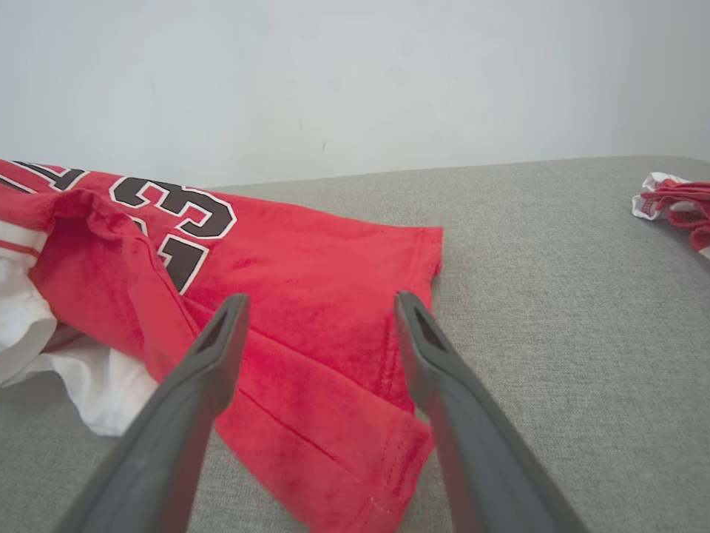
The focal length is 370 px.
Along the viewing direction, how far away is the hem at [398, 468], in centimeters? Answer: Maybe 14.5 centimeters.
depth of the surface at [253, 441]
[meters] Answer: The depth is 0.164 meters.
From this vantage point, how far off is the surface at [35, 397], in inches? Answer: About 8.0 inches.
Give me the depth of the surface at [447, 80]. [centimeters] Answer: Depth: 54.2 centimeters.
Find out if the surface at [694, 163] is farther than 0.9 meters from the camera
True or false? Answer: false
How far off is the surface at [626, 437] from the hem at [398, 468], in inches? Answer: I'd say 4.1 inches.
